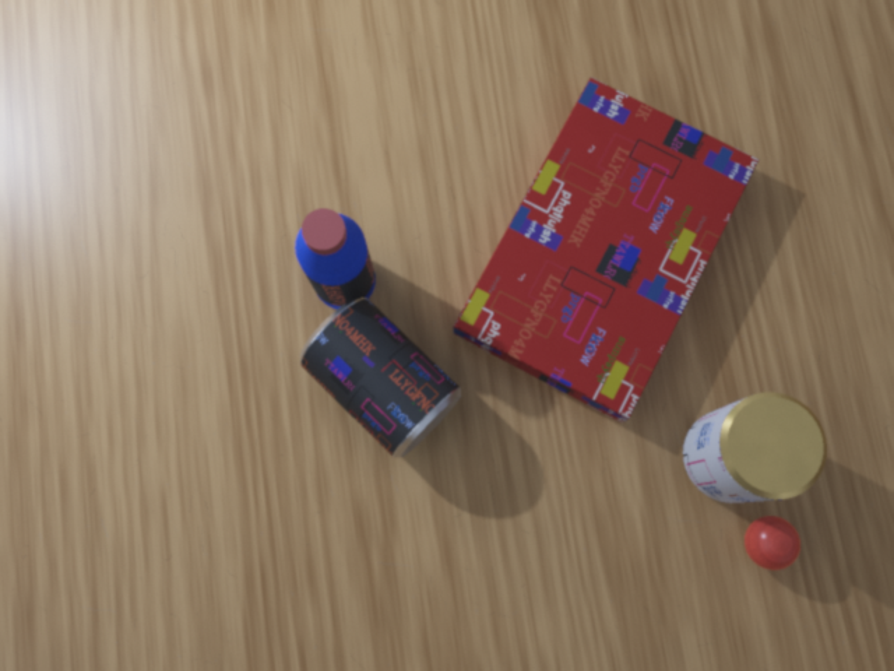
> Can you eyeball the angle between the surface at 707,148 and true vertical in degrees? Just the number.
90
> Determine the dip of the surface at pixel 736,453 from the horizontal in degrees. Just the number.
1
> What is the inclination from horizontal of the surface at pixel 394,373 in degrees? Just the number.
11
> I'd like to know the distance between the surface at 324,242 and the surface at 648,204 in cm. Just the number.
27.5
